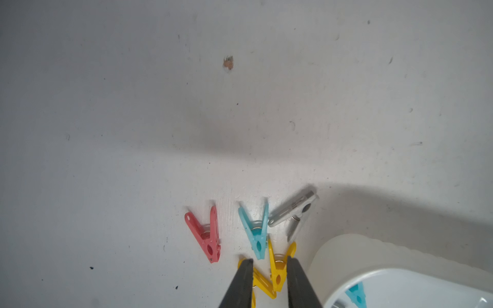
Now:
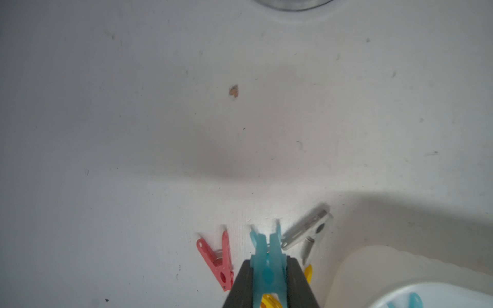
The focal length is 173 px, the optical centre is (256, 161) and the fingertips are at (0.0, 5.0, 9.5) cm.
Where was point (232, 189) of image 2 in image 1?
[222, 165]
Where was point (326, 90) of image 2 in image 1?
[322, 71]
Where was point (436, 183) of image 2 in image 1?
[417, 172]
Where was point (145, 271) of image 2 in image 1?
[133, 241]
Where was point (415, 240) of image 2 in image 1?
[392, 224]
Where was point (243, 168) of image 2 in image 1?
[234, 144]
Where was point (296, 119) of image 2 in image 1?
[290, 98]
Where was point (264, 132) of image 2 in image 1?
[258, 109]
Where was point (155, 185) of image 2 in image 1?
[143, 157]
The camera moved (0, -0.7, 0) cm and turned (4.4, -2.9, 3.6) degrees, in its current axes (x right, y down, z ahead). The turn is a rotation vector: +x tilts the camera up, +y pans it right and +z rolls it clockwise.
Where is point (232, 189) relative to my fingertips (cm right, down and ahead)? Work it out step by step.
In image 1: (222, 165)
Lens distortion: small
Corrected for the turn = (222, 165) rotated by (-4.4, 2.9, -3.6) degrees = (232, 180)
Shift in y = 180 - 189 = -9 px, too small to triangulate
Depth by eye ≈ 17.4 cm
Right of the camera = (x - centre x) · depth / focal length = (232 - 256) · 17.4 / 173 = -2.4 cm
Down from the camera = (y - centre y) · depth / focal length = (189 - 161) · 17.4 / 173 = 2.8 cm
Offset = (right, down, depth) - fingertips = (-2.4, 2.8, 17.4) - (0.0, 5.0, 9.5) = (-2.4, -2.2, 7.9) cm
Between the fingers? no
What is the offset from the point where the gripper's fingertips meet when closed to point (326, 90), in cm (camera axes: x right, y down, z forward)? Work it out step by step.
In image 1: (322, 71)
Lens distortion: small
Corrected for the turn = (322, 71) rotated by (-4.4, 2.9, -3.6) degrees = (324, 82)
Shift in y = 82 - 90 = -8 px, too small to triangulate
Depth by eye ≈ 16.2 cm
Right of the camera ≈ 6.5 cm
Down from the camera ≈ -6.2 cm
Offset = (right, down, depth) - fingertips = (6.5, -6.2, 16.2) - (0.0, 5.0, 9.5) = (6.5, -11.2, 6.7) cm
Between the fingers? no
